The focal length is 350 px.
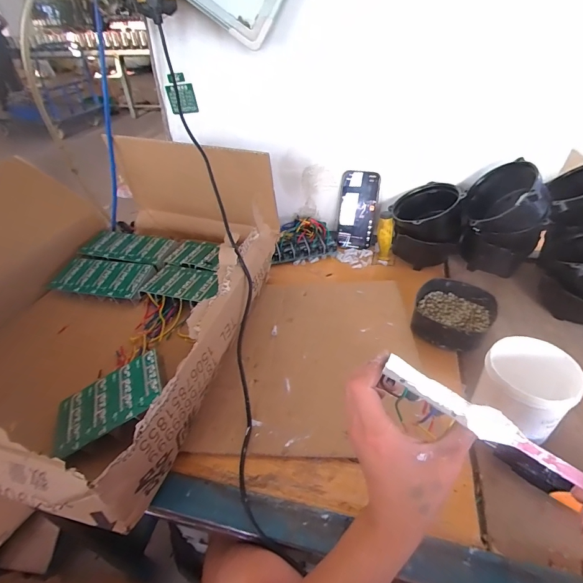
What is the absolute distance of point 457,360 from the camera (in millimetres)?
539

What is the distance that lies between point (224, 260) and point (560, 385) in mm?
444

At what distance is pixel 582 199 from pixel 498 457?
45.4 cm

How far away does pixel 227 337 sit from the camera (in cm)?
49.0

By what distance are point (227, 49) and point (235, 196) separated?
319 millimetres

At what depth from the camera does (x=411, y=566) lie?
0.34 metres

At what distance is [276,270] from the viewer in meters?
0.74

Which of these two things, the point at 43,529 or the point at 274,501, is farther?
the point at 43,529

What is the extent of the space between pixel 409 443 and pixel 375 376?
58mm

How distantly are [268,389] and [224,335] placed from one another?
107mm

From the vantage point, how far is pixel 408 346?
551mm

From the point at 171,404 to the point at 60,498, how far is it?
0.395 feet

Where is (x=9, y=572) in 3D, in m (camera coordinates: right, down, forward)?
(-0.766, 0.763, 0.952)

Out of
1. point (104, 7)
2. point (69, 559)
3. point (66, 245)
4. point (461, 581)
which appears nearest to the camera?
point (461, 581)

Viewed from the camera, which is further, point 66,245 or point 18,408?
point 66,245

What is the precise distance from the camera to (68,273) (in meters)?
0.62

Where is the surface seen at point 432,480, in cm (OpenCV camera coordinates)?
(11.4, 15.2, 28.2)

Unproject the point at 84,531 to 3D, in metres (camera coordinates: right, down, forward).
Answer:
(-0.595, 0.688, 1.008)

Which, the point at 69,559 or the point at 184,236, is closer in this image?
the point at 184,236

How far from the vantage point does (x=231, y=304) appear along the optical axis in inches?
19.42

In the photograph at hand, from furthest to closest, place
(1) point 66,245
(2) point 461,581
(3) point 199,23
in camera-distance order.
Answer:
(1) point 66,245 → (3) point 199,23 → (2) point 461,581

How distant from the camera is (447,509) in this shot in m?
0.39

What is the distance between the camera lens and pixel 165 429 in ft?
1.22
